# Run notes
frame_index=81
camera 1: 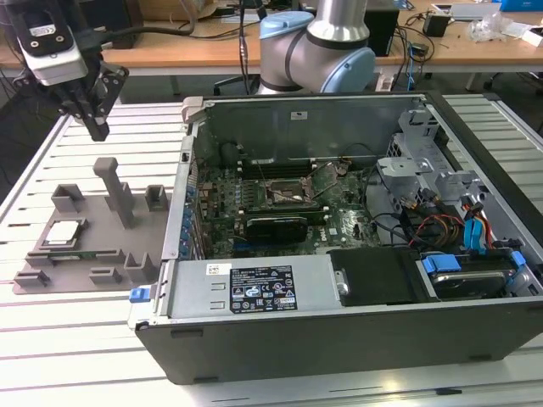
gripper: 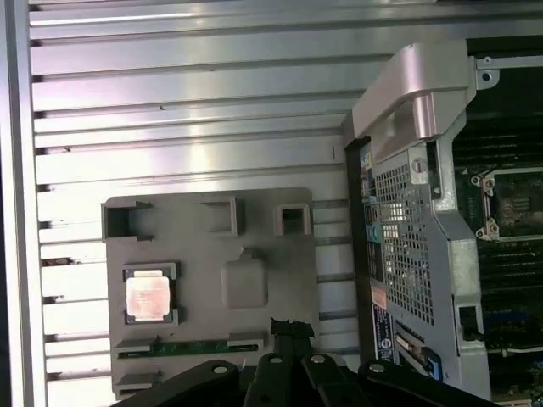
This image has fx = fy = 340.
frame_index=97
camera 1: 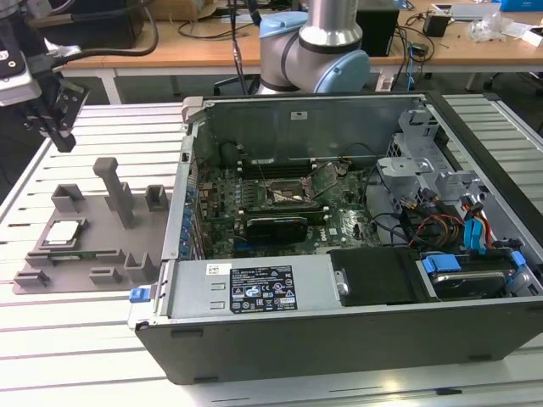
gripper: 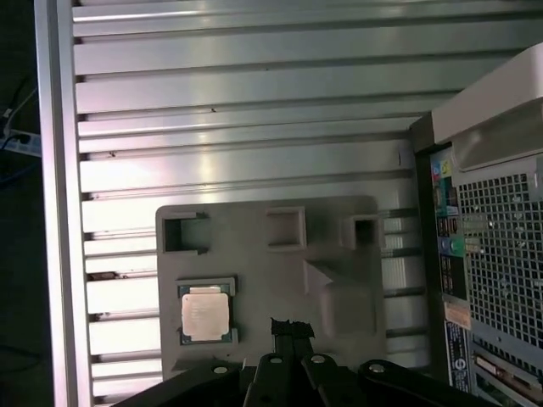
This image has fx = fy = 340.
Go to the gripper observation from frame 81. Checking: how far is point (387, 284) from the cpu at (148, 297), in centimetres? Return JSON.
{"result_cm": 22.9}
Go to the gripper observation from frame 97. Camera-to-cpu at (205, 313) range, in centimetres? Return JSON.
{"result_cm": 30.8}
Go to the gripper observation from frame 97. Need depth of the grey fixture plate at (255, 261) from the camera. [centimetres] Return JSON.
{"result_cm": 32.6}
